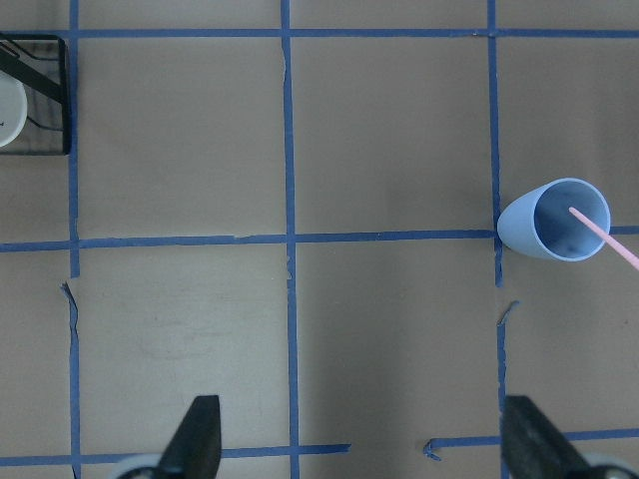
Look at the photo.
Operator: Distance between end-effector fingertips and the cup @ <529, 232> in millimetres? No need to be exact. Format: JSON
Robot: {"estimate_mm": 340}
